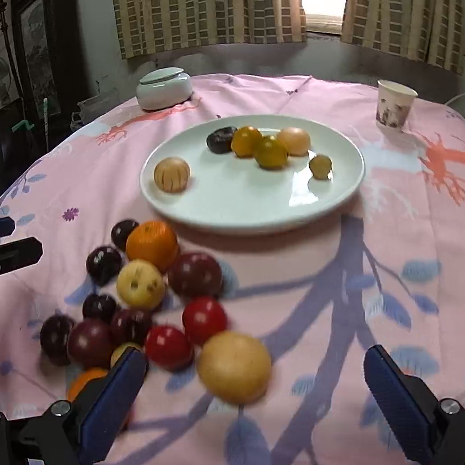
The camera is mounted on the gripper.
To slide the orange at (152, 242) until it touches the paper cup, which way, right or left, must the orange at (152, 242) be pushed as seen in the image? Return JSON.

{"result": "right"}

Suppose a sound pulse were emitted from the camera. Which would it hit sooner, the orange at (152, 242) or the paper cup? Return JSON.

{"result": "the orange"}

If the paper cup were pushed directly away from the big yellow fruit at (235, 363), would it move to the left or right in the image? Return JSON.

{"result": "right"}

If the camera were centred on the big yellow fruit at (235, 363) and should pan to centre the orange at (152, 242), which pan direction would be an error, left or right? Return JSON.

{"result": "right"}

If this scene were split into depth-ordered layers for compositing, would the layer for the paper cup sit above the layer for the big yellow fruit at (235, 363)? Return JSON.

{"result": "no"}

